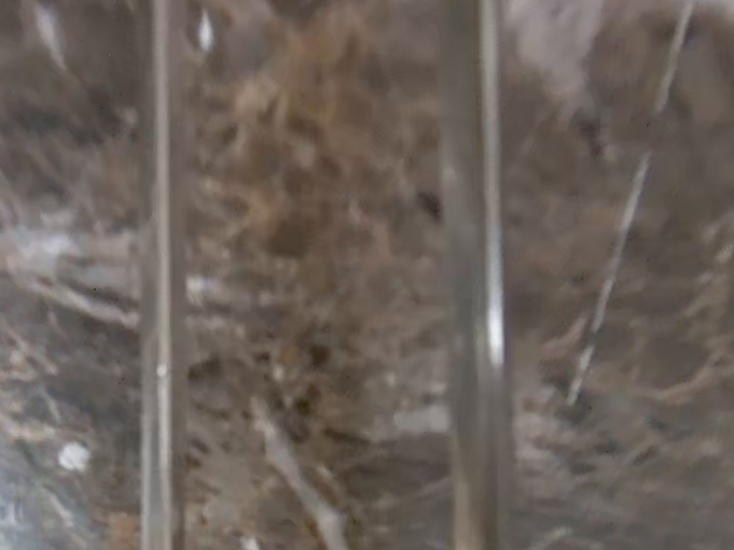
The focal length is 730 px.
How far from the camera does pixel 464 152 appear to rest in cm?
10.3

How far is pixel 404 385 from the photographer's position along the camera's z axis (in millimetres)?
105

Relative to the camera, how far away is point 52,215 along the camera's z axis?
0.089m

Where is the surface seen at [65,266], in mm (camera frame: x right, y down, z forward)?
(-40, -2, 90)

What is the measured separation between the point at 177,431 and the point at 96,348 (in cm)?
1.6

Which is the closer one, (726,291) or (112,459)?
(112,459)

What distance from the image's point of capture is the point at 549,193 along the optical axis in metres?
0.107

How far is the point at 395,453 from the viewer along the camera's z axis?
0.106m

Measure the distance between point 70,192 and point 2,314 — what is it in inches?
0.71

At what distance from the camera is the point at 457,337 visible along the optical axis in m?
0.106

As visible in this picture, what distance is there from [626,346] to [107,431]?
72 millimetres

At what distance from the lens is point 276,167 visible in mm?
97

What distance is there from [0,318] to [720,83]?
0.096 metres

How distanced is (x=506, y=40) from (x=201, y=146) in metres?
0.040

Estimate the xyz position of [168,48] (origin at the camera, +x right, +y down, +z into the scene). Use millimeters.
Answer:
(-25, -26, 92)

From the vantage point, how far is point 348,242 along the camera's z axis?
101 millimetres

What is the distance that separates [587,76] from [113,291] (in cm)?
6.5

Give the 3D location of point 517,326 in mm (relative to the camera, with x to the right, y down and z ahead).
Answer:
(19, 7, 108)

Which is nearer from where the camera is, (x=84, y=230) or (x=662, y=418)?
(x=84, y=230)

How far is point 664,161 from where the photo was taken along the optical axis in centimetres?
11.1
